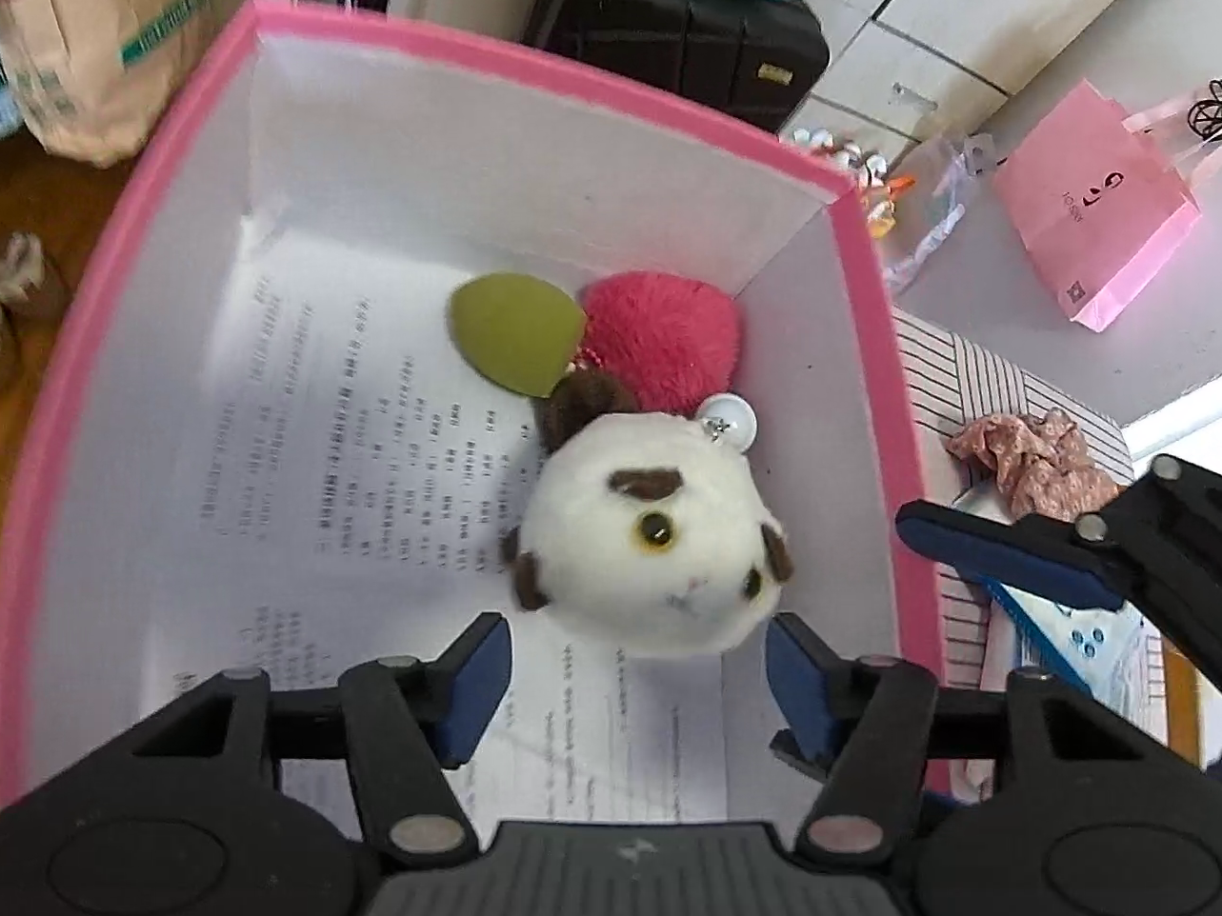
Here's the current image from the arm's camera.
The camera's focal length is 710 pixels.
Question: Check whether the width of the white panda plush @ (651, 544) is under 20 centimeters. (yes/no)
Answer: yes

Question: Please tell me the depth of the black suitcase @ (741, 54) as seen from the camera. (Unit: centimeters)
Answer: About 73.9 centimeters from the camera.

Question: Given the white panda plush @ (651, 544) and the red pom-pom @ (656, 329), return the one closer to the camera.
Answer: The closer one is the white panda plush.

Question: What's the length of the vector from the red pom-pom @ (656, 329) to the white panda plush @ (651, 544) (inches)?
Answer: About 4.0 inches, straight-line.

